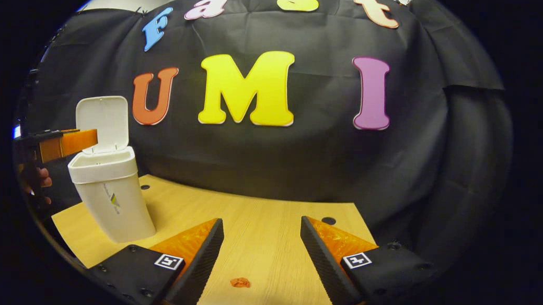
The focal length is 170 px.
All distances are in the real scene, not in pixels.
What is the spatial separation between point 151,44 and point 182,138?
0.654m

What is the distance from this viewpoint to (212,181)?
0.671 metres

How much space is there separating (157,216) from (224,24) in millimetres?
918

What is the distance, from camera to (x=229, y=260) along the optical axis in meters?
0.335

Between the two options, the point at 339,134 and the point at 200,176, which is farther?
the point at 200,176

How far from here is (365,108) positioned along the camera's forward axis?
0.489m

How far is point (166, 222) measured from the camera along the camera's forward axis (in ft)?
1.402

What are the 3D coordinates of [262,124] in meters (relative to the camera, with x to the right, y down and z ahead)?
(-0.031, -0.109, 0.554)

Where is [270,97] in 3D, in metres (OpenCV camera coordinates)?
(-0.002, -0.209, 0.530)

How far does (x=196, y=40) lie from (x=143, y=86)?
36.0 cm

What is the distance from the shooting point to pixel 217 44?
0.519m

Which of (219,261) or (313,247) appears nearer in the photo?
(313,247)

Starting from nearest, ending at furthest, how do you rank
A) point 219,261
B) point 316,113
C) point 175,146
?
point 219,261 < point 316,113 < point 175,146

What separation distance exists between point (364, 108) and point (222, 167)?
0.578 metres

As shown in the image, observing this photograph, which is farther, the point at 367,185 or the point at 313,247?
the point at 367,185

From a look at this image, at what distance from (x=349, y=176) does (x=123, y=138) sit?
0.818 m

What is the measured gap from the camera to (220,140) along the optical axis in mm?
593

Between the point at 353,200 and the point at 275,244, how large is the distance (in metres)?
0.402

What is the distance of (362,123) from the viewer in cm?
50.4

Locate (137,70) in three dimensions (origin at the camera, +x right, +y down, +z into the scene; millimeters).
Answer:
(-706, -487, 557)

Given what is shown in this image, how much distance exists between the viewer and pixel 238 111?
21.85 inches

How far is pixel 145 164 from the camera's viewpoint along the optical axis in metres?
0.693

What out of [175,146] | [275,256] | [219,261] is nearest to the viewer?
[219,261]
